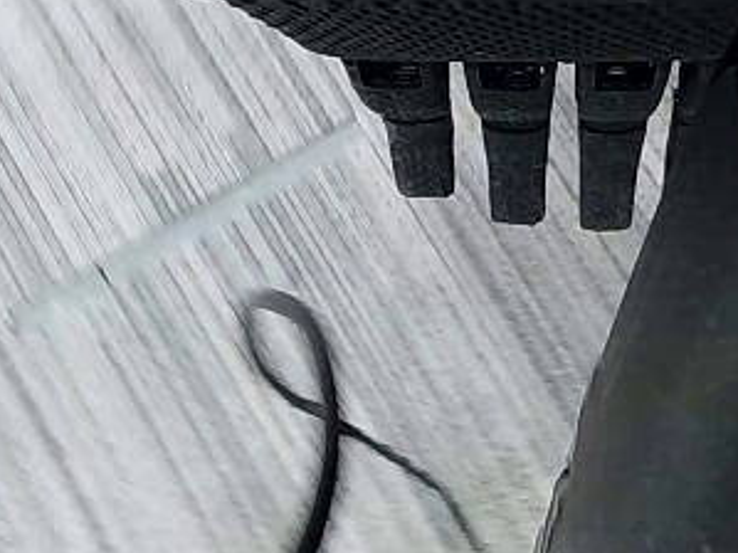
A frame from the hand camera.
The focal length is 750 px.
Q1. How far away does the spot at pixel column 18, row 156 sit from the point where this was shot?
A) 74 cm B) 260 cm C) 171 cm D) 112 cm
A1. A

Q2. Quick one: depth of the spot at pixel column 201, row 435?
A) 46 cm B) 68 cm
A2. B

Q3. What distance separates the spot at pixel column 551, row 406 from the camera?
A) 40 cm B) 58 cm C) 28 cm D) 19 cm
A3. B

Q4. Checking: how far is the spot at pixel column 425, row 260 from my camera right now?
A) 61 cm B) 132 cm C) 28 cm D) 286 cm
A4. A

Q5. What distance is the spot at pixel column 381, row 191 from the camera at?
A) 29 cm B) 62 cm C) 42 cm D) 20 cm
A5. B

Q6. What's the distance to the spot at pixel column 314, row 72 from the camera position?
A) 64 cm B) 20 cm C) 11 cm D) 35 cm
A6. A

